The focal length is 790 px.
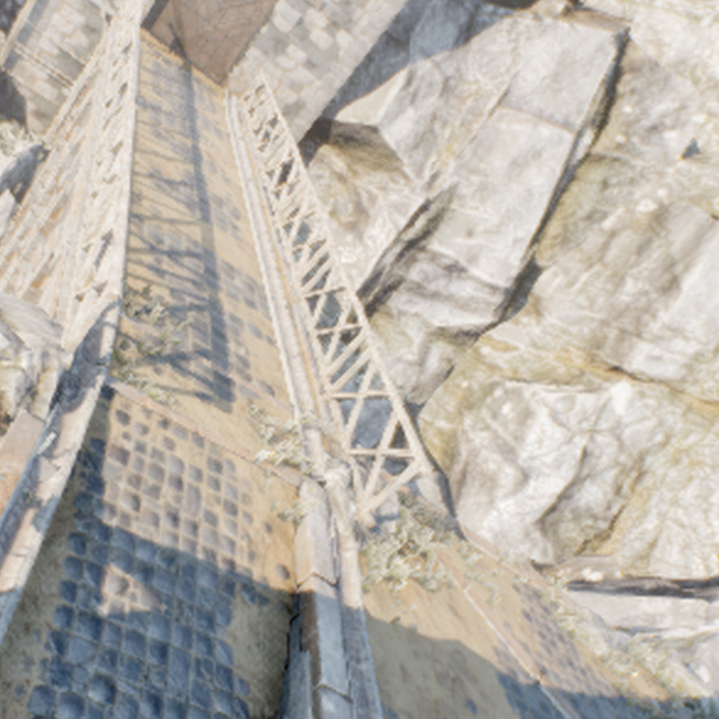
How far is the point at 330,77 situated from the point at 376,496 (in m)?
18.5

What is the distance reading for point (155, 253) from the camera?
38.8ft

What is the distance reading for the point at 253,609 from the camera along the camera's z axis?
7989mm

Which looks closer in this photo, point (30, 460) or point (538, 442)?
point (30, 460)

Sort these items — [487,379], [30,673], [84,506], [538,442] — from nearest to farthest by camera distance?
1. [30,673]
2. [84,506]
3. [538,442]
4. [487,379]

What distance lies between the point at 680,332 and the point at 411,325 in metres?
7.64

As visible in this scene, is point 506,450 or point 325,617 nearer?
point 325,617

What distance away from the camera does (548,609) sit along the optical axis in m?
12.6

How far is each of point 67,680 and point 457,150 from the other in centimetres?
2338

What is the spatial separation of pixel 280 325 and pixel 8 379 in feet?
21.5

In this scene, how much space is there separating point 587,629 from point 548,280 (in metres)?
16.0

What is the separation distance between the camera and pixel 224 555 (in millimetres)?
8148

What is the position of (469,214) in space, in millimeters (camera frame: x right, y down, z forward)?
(3272, -4559, 26863)

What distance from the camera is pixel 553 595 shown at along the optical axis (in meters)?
12.7

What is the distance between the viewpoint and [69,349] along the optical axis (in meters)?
7.73

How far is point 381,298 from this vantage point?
1046 inches

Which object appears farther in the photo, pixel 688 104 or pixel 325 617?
pixel 688 104

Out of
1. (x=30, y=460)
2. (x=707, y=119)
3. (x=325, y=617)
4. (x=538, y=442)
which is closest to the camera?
(x=30, y=460)

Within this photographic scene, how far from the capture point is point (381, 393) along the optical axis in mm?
10852

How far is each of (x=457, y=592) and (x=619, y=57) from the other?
874 inches

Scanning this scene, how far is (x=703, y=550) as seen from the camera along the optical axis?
886 inches

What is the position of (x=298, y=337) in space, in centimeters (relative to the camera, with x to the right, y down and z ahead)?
(-112, -34, 1341)

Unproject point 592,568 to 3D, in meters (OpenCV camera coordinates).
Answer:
(6.12, 5.80, 22.78)
